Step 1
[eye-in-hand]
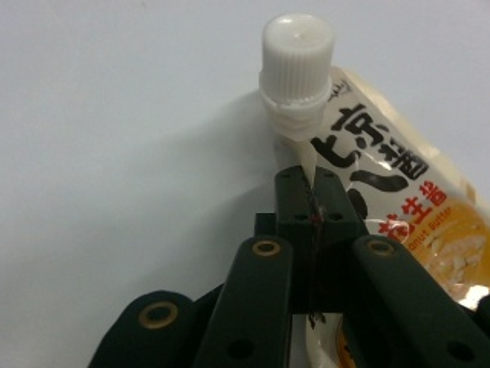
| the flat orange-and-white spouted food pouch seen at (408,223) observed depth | 0.083 metres |
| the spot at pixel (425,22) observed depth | 0.172 metres |
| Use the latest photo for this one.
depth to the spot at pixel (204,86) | 0.148 metres |
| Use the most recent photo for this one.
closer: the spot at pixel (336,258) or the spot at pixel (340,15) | the spot at pixel (336,258) |
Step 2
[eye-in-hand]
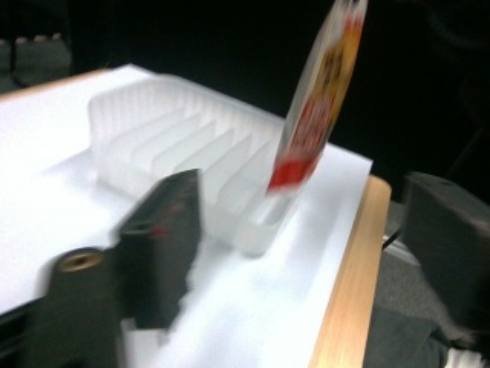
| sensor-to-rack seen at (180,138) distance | 0.387 metres |
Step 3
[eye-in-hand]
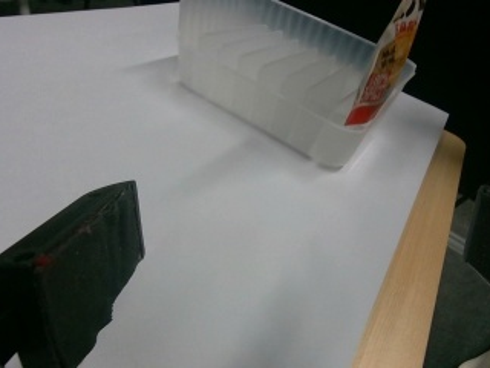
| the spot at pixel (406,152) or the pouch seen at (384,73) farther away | the spot at pixel (406,152) |
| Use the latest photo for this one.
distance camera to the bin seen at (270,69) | 0.317 metres |
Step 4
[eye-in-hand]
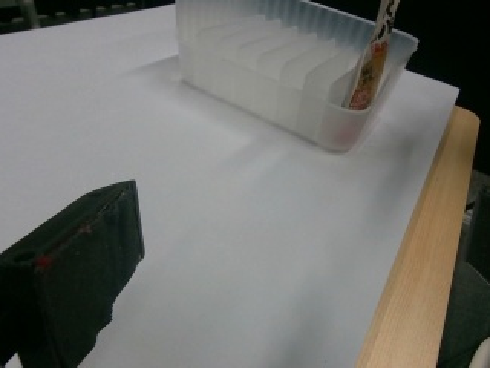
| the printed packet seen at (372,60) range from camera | 0.278 metres |
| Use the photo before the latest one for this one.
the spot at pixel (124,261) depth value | 0.085 metres |
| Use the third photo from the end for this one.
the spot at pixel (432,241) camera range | 0.082 metres |
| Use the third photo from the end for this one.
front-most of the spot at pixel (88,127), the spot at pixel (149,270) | the spot at pixel (149,270) |
